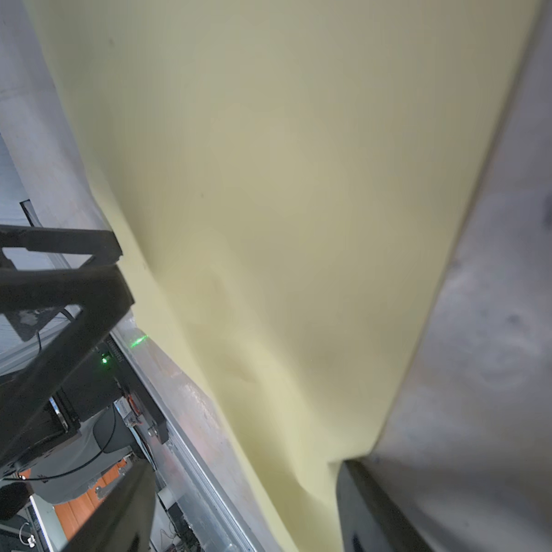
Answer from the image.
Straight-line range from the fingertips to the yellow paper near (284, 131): 9 cm.
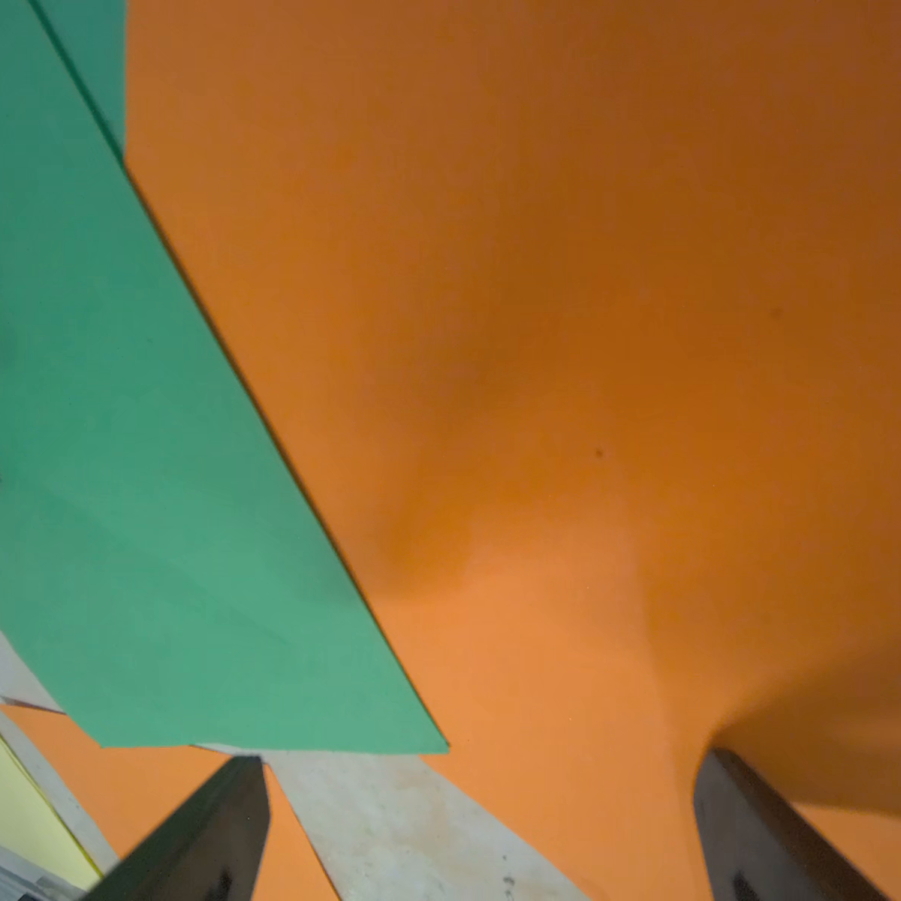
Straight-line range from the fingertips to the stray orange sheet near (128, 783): 23 cm.
